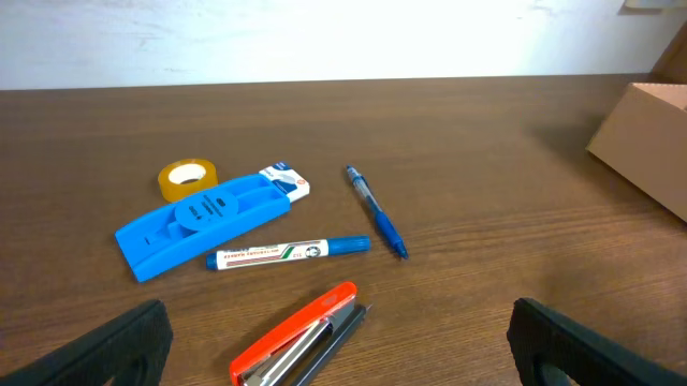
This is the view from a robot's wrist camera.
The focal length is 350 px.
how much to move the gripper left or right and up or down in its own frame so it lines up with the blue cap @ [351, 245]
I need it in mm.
right 7 and down 106
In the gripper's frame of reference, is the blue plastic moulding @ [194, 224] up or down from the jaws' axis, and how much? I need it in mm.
down 80
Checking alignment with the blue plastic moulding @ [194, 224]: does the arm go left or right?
left
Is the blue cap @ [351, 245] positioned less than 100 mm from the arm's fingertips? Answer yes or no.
no
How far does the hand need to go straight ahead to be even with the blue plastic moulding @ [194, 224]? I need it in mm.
180
